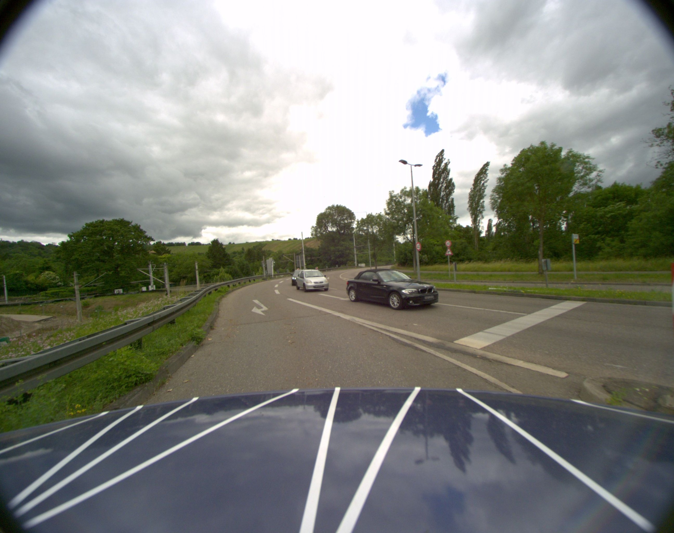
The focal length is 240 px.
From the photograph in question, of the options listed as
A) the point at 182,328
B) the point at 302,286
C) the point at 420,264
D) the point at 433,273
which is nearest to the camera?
the point at 182,328

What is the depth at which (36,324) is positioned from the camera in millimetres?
38452

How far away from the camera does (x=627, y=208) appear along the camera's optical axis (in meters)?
28.2

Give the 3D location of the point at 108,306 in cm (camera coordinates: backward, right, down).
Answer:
(-4578, -4443, 731)

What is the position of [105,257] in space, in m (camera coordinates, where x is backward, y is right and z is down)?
(-56.24, -55.35, -2.82)

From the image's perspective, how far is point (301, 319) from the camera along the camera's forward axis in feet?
25.7

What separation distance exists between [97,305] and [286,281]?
145 feet

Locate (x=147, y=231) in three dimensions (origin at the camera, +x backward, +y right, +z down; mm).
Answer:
(-70450, -56880, -11198)

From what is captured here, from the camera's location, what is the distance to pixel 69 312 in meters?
44.6

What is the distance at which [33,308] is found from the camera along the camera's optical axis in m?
44.3

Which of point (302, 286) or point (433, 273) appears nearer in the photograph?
point (302, 286)

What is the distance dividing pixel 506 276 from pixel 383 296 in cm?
1606

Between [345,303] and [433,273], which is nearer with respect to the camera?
[345,303]

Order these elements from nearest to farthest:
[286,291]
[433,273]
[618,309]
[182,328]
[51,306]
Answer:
1. [182,328]
2. [618,309]
3. [286,291]
4. [433,273]
5. [51,306]

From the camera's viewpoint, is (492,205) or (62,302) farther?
(62,302)

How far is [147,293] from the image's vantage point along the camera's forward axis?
4999cm

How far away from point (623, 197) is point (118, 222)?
9839 cm

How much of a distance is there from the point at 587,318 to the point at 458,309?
3.20 metres

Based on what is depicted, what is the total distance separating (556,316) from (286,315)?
8461 millimetres

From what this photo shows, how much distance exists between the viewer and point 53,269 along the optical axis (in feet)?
251

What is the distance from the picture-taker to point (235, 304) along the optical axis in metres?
12.0

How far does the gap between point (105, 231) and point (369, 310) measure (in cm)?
8806

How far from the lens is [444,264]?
38.3m
